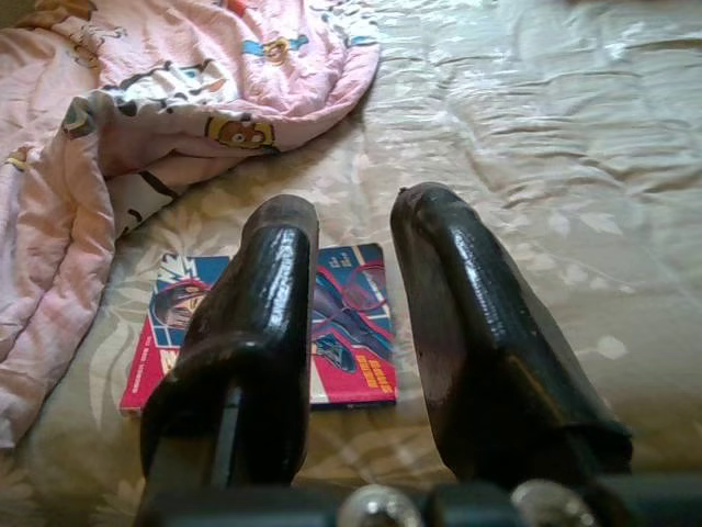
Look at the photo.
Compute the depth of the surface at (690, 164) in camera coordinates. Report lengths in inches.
19.8 inches
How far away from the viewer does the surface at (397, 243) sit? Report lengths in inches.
4.0 inches
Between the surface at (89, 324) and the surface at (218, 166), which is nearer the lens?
the surface at (89, 324)
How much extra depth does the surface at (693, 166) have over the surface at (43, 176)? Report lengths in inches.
3.3 inches
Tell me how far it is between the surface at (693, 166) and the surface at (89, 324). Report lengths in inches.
25.4 inches
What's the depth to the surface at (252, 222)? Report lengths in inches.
3.2 inches
